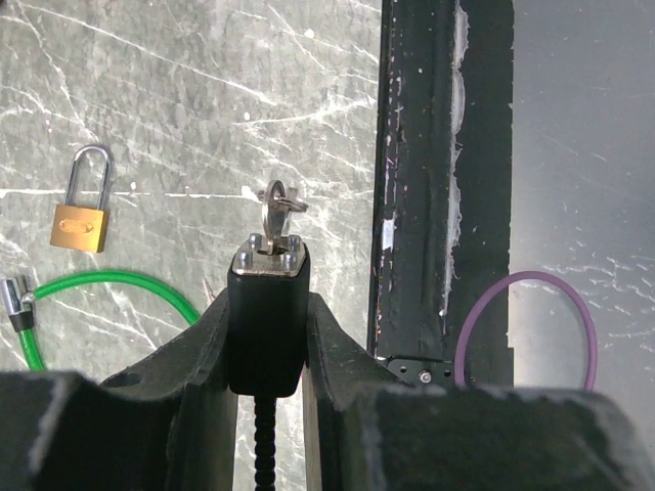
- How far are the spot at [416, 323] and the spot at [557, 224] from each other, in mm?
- around 160 millimeters
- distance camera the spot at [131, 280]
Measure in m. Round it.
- around 0.45 meters
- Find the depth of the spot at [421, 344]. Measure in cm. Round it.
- around 43 centimeters
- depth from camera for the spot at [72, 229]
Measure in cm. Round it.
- around 45 centimeters
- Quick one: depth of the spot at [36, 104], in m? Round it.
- around 0.48 meters
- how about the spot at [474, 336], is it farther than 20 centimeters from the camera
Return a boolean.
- true
